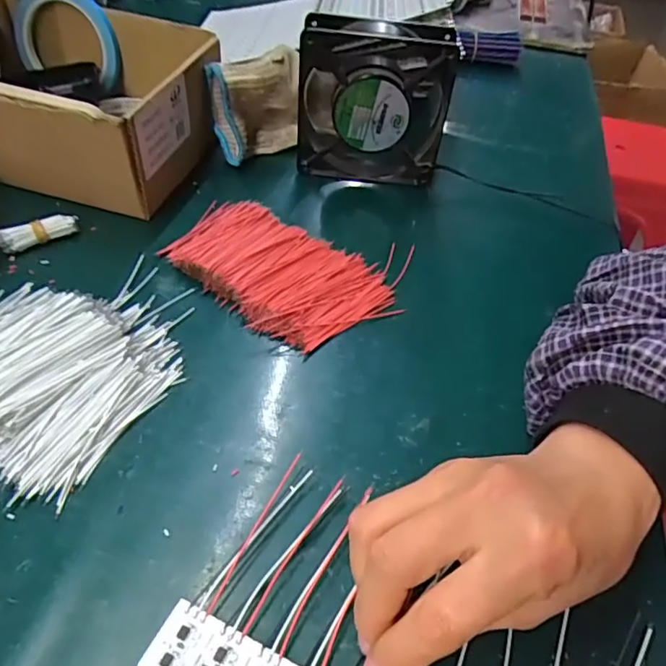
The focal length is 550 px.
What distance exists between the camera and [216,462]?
28.5 centimetres

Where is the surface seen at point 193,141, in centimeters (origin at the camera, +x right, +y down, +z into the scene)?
(-11.4, -15.5, 44.4)

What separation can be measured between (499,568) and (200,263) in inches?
10.57

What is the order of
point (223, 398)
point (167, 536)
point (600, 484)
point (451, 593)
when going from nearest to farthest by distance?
1. point (451, 593)
2. point (600, 484)
3. point (167, 536)
4. point (223, 398)

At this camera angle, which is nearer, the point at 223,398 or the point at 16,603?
the point at 16,603

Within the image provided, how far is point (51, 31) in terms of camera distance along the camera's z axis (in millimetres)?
490

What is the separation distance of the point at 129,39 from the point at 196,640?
48.6 centimetres

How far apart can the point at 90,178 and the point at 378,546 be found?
33.9 cm

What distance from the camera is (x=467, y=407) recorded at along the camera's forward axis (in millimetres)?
321

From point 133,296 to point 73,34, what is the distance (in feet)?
0.95

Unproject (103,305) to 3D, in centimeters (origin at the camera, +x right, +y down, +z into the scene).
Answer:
(-14.4, -1.7, 34.2)

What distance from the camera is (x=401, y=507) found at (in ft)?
0.70

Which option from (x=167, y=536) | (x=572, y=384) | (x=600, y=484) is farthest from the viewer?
(x=572, y=384)

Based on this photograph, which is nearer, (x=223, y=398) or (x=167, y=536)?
(x=167, y=536)

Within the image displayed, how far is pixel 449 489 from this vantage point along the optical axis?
0.21m

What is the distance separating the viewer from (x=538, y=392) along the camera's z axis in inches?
11.83

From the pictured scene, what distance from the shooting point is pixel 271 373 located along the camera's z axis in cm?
32.9

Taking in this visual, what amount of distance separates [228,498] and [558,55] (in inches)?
29.79

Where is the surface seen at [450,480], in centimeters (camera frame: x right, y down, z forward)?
(4.6, 5.8, 21.3)

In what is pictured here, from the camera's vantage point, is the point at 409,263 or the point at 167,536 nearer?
the point at 167,536

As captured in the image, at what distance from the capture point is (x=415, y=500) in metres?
0.21

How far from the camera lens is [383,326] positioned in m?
0.36

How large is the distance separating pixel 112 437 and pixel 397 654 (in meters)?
0.17
